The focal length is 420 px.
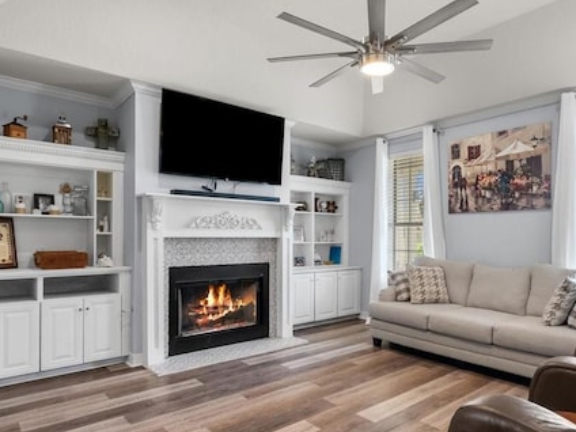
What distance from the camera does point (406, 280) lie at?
4.78 meters

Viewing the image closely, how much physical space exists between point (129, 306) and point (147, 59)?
2432mm

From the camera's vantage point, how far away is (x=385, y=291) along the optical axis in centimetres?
491

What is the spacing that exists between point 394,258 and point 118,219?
12.0ft

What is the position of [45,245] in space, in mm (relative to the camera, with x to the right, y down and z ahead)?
(-2390, 302, 4551)

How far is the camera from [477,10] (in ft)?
13.0

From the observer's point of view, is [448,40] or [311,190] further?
[311,190]

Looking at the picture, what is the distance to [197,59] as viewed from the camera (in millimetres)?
4503

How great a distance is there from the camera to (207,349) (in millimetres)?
4735

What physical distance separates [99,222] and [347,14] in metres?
3.30

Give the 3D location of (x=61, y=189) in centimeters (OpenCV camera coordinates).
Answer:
(-225, -26, 460)

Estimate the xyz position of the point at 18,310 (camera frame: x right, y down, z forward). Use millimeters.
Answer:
(-2279, 817, 3907)

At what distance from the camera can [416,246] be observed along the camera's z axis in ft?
19.1

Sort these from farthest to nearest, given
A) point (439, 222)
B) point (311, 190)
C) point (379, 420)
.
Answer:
point (311, 190), point (439, 222), point (379, 420)

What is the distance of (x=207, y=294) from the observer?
4913 mm

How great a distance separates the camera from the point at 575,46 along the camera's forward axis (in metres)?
3.75

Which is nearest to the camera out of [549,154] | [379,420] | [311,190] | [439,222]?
[379,420]

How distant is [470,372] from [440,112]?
10.0ft

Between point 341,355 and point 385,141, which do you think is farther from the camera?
point 385,141

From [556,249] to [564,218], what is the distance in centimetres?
33

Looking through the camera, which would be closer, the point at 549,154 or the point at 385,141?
the point at 549,154

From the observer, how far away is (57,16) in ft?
12.6

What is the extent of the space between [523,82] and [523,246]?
1.75 metres
